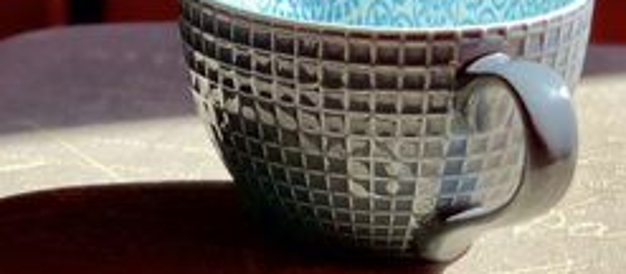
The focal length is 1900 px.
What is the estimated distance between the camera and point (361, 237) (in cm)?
49

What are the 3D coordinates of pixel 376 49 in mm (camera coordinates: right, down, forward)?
(15, -21, 455)

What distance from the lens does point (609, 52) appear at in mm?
697

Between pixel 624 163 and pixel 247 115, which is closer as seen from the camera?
pixel 247 115

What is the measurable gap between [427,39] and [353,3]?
0.11m

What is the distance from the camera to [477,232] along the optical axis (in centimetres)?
49

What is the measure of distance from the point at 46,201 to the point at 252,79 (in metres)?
0.10

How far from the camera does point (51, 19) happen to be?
1090 mm

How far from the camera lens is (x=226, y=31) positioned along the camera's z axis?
476 millimetres

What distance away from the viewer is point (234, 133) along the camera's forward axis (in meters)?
0.50

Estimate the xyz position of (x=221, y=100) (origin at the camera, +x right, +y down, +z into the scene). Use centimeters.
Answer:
(-2, -1, 49)

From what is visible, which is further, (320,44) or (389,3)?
(389,3)

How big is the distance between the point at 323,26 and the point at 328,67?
1 cm

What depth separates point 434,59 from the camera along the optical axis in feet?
1.49

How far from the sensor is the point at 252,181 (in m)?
0.50

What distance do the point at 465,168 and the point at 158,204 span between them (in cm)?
11

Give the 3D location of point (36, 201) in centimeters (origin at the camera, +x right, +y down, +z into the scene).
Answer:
(-8, 2, 55)

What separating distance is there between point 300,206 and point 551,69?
77 millimetres

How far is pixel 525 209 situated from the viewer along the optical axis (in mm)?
463

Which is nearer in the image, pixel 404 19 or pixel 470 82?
pixel 470 82

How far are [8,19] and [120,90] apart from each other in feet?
1.50
